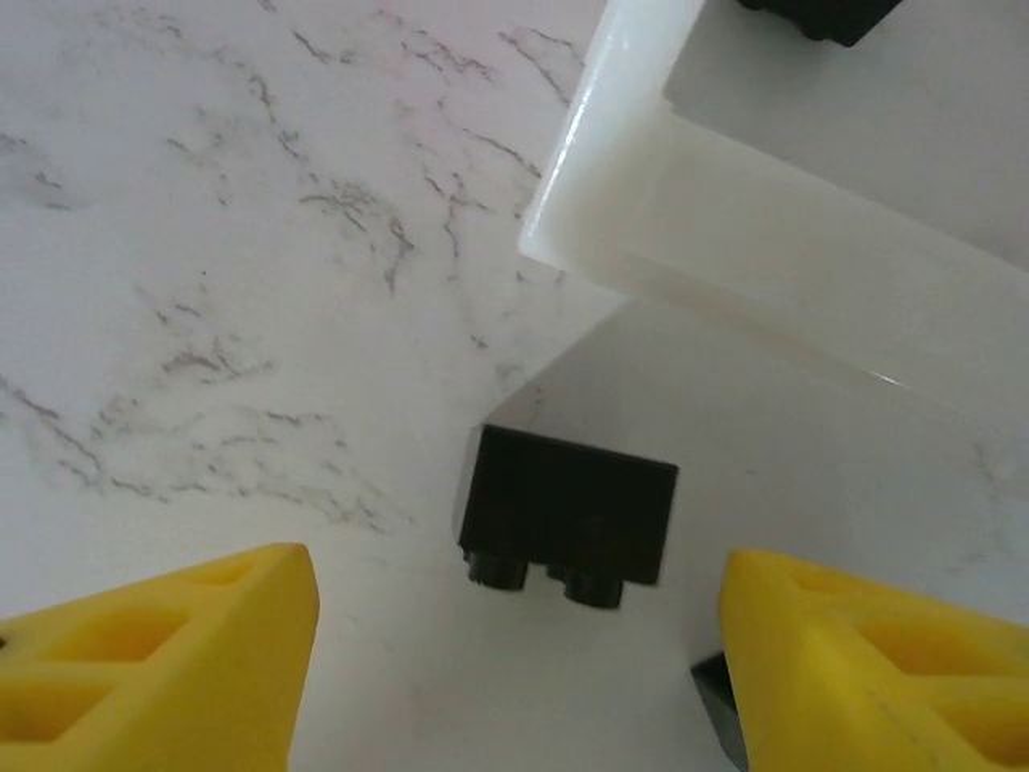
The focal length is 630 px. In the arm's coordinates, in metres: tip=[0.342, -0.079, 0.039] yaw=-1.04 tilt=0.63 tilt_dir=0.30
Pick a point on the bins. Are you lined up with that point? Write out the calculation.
Bins: pixel (724, 225)
Going straight down, the gripper lands at: (508, 566)
Gap right in the image ≈ 0.029 m
Gap up in the image ≈ 0.053 m
Image right, in the arm's axes = (cos(yaw), sin(yaw)) = (cos(-1.04), sin(-1.04)) = (0.506, -0.862)
Image up, in the arm's axes = (-sin(yaw), cos(yaw)) = (0.862, 0.506)
Move = gap right × image right + gap up × image up = 0.029 × (0.506, -0.862) + 0.053 × (0.862, 0.506) = (0.060, 0.002) m
Target = tip + move = (0.342, -0.079) + (0.060, 0.002) = (0.402, -0.077) m
Length of the move = √(0.060² + 0.002²) = 0.060 m
Lined up (within 0.02 m)? 0.060 ≥ 0.02, so no
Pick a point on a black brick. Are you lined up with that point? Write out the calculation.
Black brick: pixel (566, 515)
Going straight down, the gripper lands at: (508, 566)
Gap right in the image ≈ 0.010 m
Gap up in the image ≈ 0.008 m
Image right, in the arm's axes = (cos(yaw), sin(yaw)) = (cos(-1.04), sin(-1.04)) = (0.506, -0.862)
Image up, in the arm's axes = (-sin(yaw), cos(yaw)) = (0.862, 0.506)
Move = gap right × image right + gap up × image up = 0.010 × (0.506, -0.862) + 0.008 × (0.862, 0.506) = (0.012, -0.005) m
Target = tip + move = (0.342, -0.079) + (0.012, -0.005) = (0.354, -0.084) m
Length of the move = √(0.012² + (-0.005)²) = 0.013 m
Lined up (within 0.02 m)? 0.013 < 0.02, so yes
